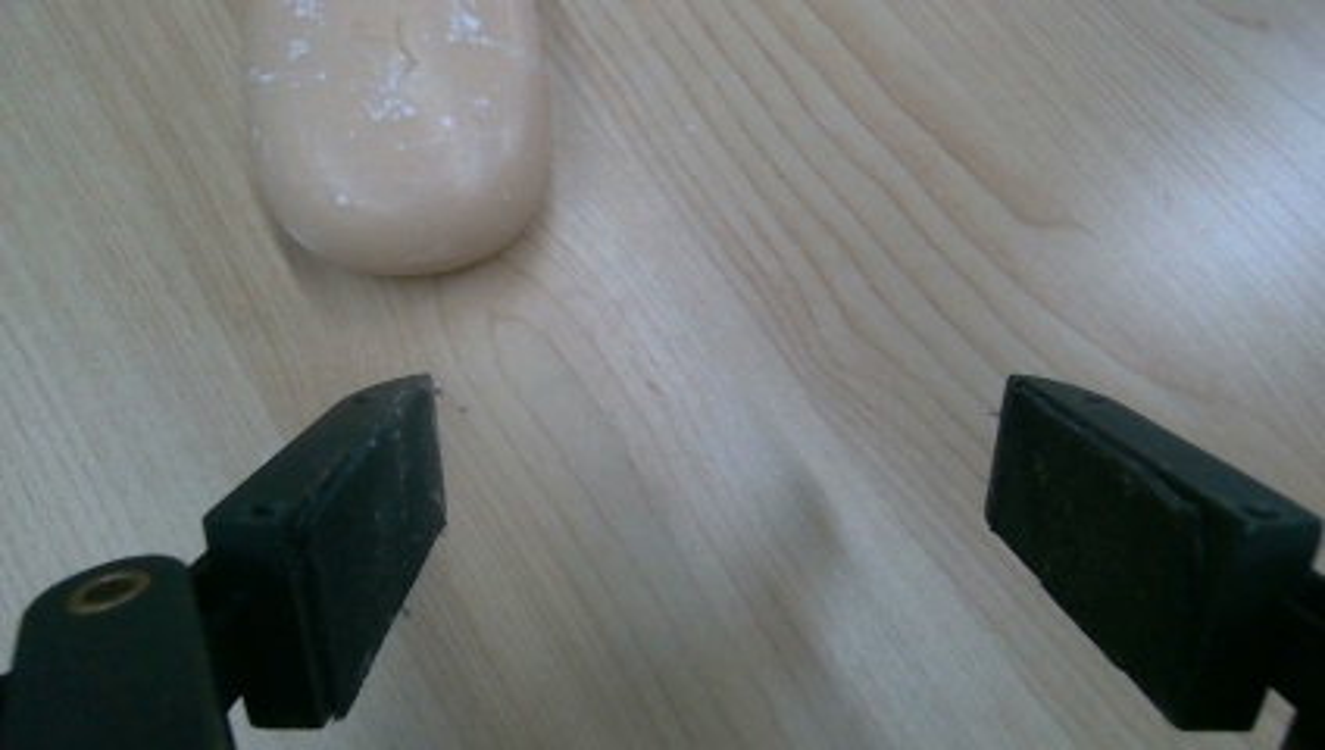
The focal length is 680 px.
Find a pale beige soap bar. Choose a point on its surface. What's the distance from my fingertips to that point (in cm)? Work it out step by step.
Where the fingertips would meet: pixel (715, 414), depth ~ 11.2 cm
Pale beige soap bar: pixel (392, 85), depth ~ 12.2 cm
Ahead = object depth - fingertip depth = 12.2 - 11.2 = 1.0 cm
Right of the fingertips ~ -5.7 cm
Down from the fingertips ~ -5.9 cm
Distance = sqrt(ahead**2 + right**2 + down**2) = sqrt(1.0**2 + (-5.7)**2 + (-5.9)**2) = 8.3 cm
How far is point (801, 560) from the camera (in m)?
0.13
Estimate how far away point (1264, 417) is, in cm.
15.1
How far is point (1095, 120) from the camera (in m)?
0.17
